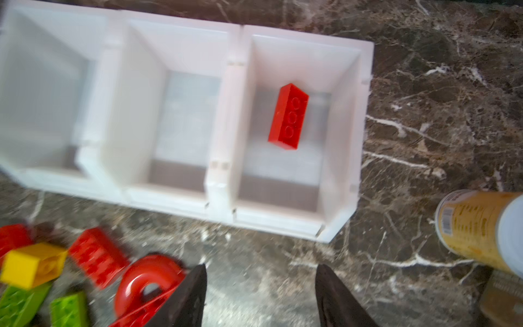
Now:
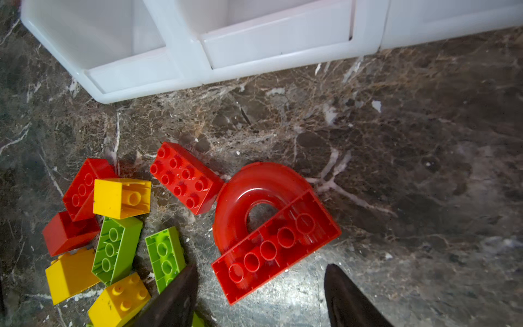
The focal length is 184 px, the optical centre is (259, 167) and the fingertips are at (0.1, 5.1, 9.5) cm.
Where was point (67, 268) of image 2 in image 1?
out of view
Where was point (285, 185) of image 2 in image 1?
[169, 275]
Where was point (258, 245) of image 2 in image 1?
[143, 316]
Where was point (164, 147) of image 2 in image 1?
[85, 235]
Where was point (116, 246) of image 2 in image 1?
[20, 307]
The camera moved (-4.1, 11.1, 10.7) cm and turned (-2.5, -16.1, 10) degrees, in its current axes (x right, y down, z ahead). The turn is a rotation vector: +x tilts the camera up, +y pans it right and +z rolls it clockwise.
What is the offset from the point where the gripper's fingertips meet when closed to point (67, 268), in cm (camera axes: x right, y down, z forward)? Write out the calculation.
Match in image 1: out of view, so can't triangulate
Estimated depth: about 20.0 cm
Right of the camera: about -21.0 cm
Down from the camera: about 10.2 cm
From the fingertips = (right, down, depth) - fingertips = (-21.0, 10.2, 20.0) - (0.1, 5.1, 9.5) = (-21.1, 5.1, 10.5) cm
Is that point where the fingertips would close? no
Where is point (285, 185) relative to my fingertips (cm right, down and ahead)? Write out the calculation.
Match in image 1: (169, 275)
Lens distortion: small, but non-square pixels can throw off triangulation
Estimated depth: about 13.1 cm
Right of the camera = (x - centre x) * depth / focal length = (285 - 259) * 13.1 / 184 = 1.9 cm
Down from the camera = (y - centre y) * depth / focal length = (185 - 167) * 13.1 / 184 = 1.3 cm
From the fingertips = (right, down, depth) - fingertips = (1.9, 1.3, 13.1) - (0.1, 5.1, 9.5) = (1.8, -3.8, 3.6) cm
Is that point where the fingertips would close? no
